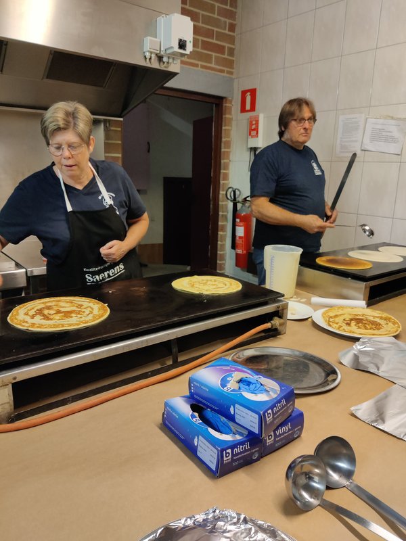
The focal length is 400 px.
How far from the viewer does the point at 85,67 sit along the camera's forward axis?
2082 millimetres

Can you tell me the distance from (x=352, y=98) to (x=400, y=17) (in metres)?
0.52

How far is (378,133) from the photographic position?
2691 millimetres

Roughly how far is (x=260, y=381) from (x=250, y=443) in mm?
113

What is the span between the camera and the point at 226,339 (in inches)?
47.4

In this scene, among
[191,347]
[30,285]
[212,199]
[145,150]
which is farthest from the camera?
[145,150]

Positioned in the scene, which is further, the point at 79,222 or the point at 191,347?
the point at 79,222

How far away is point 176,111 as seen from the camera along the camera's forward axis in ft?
18.3

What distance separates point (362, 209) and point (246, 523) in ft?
8.78

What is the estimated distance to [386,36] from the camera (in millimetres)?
2605

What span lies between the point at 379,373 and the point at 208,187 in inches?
131

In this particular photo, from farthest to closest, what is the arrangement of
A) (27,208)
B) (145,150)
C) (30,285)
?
1. (145,150)
2. (30,285)
3. (27,208)

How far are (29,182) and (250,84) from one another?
8.76 ft

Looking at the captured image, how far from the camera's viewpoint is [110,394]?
881 mm

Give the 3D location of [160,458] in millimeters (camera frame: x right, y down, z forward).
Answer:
(-76, 336, 711)

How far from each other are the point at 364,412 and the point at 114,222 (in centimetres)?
124

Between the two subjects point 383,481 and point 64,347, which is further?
point 64,347

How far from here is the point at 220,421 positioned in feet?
2.35

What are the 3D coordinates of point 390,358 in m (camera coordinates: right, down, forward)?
(0.49, 0.23, 1.05)

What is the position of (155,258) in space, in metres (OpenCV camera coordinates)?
(-0.70, -0.17, 5.81)

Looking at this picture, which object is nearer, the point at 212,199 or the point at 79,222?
the point at 79,222

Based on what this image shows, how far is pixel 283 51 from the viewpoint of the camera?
328cm

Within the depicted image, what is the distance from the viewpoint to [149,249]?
573 cm
